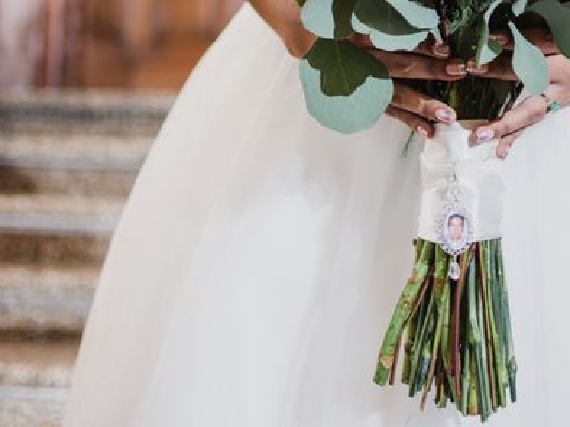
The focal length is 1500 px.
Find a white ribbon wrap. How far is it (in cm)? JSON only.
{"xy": [468, 181], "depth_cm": 113.9}
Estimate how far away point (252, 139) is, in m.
1.34
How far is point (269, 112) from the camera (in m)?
1.35
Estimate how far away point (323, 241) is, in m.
1.27
